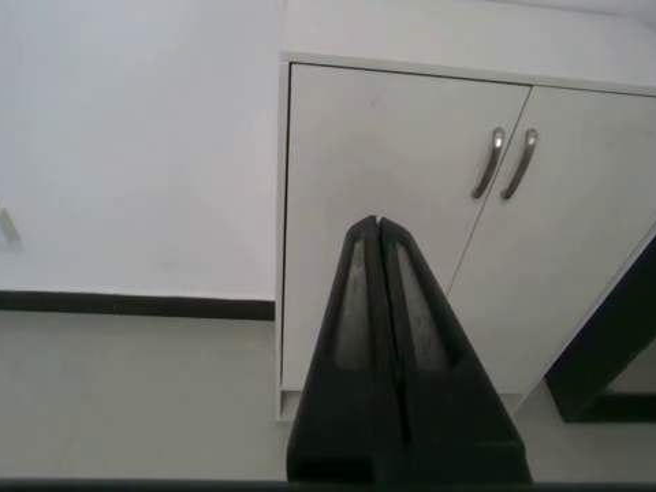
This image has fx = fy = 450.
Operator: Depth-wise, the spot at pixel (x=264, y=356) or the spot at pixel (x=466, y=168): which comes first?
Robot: The spot at pixel (x=466, y=168)
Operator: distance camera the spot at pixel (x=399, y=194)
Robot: Around 0.51 meters
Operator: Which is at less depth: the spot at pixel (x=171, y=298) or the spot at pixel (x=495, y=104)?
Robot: The spot at pixel (x=495, y=104)
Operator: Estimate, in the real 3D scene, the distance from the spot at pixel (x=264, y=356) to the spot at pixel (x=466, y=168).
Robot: Around 0.69 meters
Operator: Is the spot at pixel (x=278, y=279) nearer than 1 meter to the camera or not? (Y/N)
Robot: Y
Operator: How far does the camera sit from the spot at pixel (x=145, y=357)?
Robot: Around 0.99 meters
